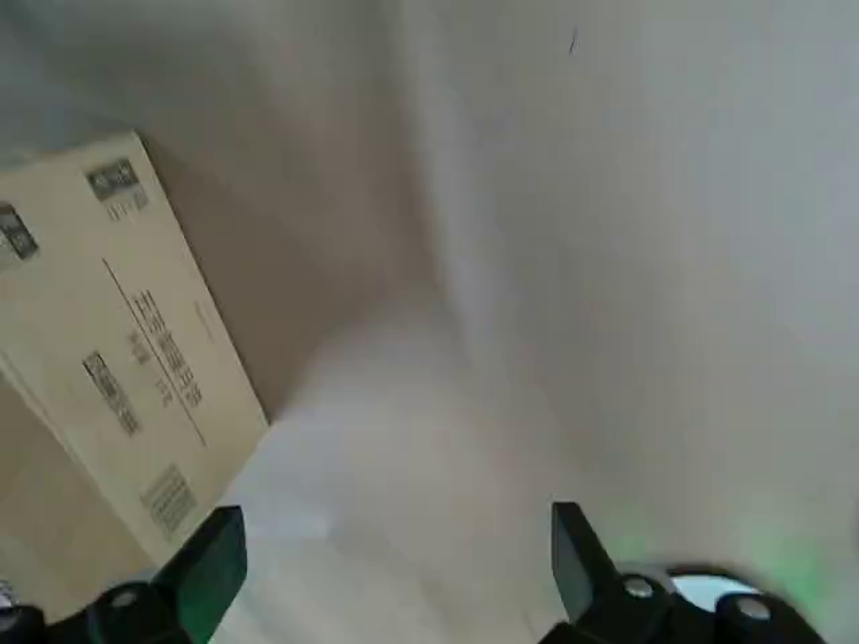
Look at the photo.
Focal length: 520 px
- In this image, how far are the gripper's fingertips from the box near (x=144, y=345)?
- Measured at the fingertips, my distance to the box is 31.8 cm.
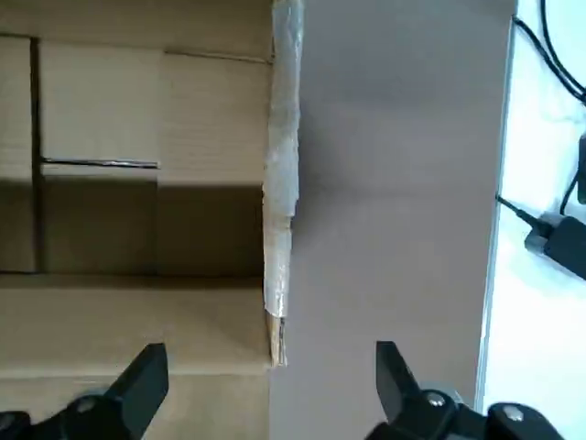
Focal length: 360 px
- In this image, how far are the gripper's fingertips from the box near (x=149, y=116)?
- Measured at the fingertips, my distance to the box is 27.8 cm.
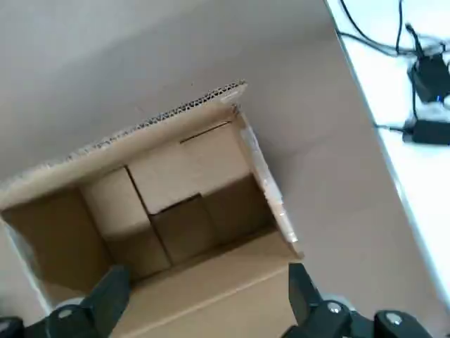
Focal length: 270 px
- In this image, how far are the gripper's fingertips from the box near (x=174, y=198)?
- Measured at the fingertips, my distance to the box is 39.7 cm.
